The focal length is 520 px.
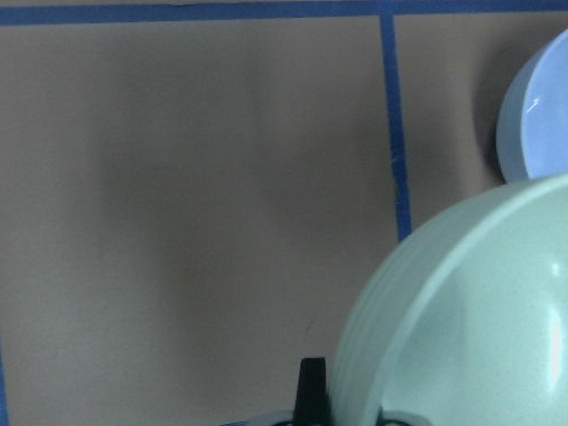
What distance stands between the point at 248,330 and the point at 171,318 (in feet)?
0.15

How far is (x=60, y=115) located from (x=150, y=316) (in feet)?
0.39

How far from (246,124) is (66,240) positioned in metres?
0.12

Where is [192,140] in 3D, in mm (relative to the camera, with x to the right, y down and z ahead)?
(-52, -41, 293)

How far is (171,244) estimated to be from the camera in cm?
29.1

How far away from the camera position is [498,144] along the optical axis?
314 mm

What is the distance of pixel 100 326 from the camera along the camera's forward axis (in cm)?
28.2

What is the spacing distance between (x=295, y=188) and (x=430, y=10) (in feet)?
0.48

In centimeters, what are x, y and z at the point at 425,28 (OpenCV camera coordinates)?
(9.0, -11.8, 32.6)

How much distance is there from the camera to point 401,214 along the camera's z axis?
1.069 feet

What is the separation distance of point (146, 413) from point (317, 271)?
4.92 inches

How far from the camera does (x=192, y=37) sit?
291 mm

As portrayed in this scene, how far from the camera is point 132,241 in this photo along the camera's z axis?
0.28 m

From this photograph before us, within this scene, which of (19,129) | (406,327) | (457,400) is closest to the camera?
(406,327)

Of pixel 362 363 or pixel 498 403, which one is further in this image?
pixel 498 403

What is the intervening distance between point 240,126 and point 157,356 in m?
0.14

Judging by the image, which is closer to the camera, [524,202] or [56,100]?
[524,202]

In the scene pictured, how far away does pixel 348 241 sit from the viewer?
31.7 cm

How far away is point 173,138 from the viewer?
0.29 meters

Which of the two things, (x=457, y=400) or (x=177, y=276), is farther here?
(x=177, y=276)

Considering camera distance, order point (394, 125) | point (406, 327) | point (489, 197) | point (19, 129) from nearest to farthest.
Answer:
point (406, 327), point (489, 197), point (19, 129), point (394, 125)

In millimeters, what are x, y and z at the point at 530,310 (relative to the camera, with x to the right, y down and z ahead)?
(84, 33, 175)

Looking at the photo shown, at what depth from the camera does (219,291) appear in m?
0.30
